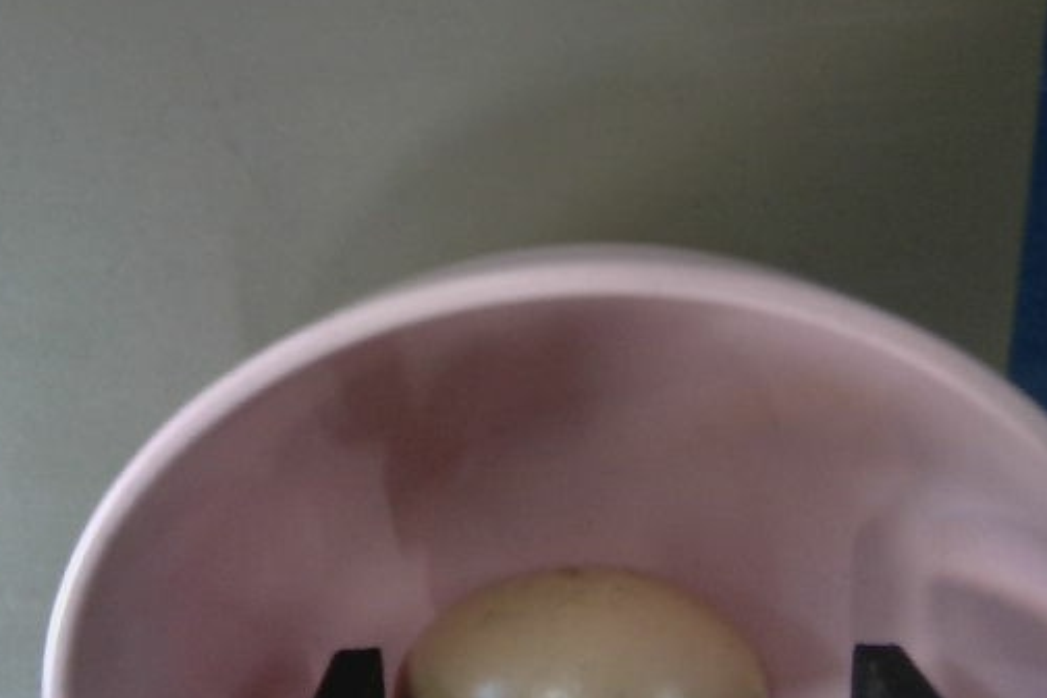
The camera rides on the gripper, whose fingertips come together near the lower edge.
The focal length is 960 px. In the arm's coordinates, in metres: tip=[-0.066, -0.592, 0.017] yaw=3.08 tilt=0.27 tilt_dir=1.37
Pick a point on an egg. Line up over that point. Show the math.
Egg: pixel (586, 696)
Going straight down, the gripper lands at: (613, 686)
Gap right in the picture ≈ -0.005 m
Gap up in the picture ≈ 0.014 m
Picture right, in the arm's axes = (cos(yaw), sin(yaw)) = (cos(3.08), sin(3.08)) = (-0.998, 0.062)
Picture up, in the arm's axes = (-sin(yaw), cos(yaw)) = (-0.062, -0.998)
Move = gap right * picture right + gap up * picture up = -0.005 * (-0.998, 0.062) + 0.014 * (-0.062, -0.998) = (0.004, -0.014) m
New position = tip + move = (-0.066, -0.592) + (0.004, -0.014) = (-0.062, -0.606) m
Length of the move = sqrt(0.004^2 + (-0.014)^2) = 0.015 m
Lined up before the move (within 0.02 m)? 0.015 < 0.02, so yes
